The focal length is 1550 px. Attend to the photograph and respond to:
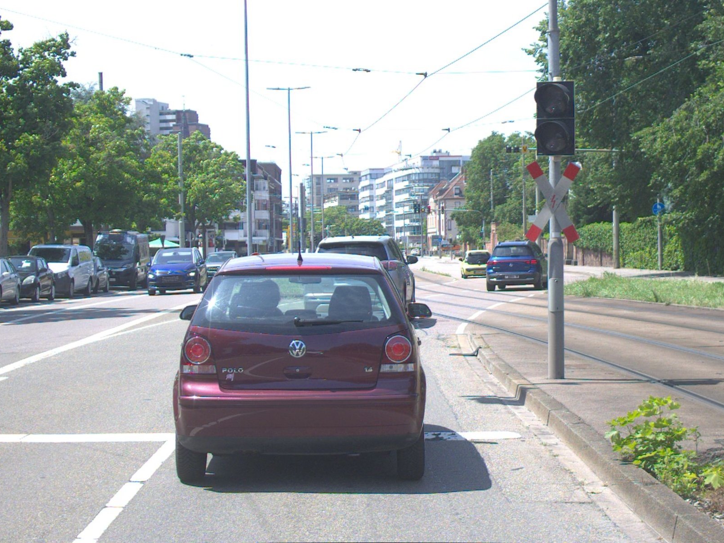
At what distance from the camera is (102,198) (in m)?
76.8

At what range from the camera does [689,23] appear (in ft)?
187

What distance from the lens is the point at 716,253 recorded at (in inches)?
2418

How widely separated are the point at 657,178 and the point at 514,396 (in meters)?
47.2

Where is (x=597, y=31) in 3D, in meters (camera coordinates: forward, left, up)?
(60.17, -9.15, 9.27)

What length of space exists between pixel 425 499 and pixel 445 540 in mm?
1110

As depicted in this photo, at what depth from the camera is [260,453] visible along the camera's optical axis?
916 centimetres

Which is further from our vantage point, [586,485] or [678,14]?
[678,14]

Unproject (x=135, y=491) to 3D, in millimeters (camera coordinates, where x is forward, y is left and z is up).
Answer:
(9854, 1433, -1384)

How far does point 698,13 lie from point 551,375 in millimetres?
43171

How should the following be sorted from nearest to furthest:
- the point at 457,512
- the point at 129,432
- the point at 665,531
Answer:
the point at 665,531 < the point at 457,512 < the point at 129,432

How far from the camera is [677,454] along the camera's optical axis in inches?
383

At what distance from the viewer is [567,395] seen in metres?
14.4

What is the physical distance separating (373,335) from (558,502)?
152cm

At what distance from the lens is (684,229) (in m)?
68.5

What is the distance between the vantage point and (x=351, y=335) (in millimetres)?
9284

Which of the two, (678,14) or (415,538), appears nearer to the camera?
(415,538)

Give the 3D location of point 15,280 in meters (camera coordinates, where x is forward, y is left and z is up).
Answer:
(45.20, 10.08, -0.26)

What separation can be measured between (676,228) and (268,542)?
5506 cm

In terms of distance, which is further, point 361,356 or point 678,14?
point 678,14

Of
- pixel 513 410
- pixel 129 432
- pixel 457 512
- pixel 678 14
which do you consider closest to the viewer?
pixel 457 512

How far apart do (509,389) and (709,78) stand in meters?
42.3

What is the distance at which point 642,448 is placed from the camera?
9.82m
